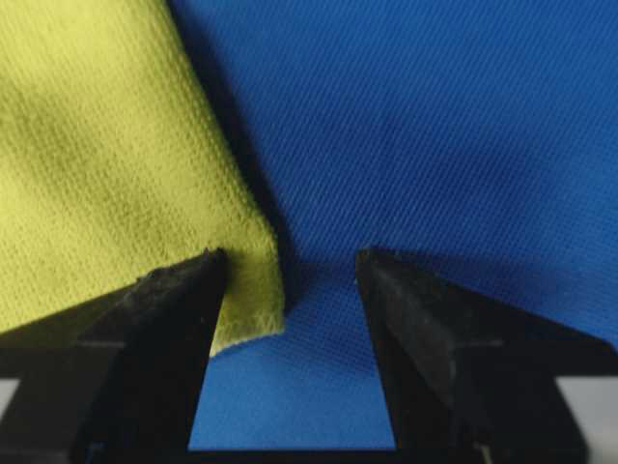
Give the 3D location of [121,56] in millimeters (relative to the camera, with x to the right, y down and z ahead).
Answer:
(-44, -44, 151)

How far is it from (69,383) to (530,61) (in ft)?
0.431

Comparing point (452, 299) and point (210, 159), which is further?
point (210, 159)

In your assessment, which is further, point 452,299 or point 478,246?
point 478,246

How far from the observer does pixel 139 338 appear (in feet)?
0.316

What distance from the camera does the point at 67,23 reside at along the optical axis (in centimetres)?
15.2

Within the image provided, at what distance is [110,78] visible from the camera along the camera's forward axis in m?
0.152

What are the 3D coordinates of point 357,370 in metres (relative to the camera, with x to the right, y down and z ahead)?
(0.014, 0.036, 0.173)

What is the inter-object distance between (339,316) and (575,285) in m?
0.062

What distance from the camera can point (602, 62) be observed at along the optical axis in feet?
0.508

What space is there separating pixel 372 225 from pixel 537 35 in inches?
2.46

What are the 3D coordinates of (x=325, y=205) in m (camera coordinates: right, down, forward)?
(0.005, -0.009, 0.166)

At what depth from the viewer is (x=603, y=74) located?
0.508ft

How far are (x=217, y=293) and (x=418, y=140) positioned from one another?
6.4 centimetres

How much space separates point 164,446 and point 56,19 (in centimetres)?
10.5

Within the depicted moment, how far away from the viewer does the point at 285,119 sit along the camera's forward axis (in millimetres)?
164

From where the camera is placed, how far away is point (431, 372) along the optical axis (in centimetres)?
10.5

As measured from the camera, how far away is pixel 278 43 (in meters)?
0.161

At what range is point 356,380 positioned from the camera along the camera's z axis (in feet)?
0.570

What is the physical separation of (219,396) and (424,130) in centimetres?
9.2
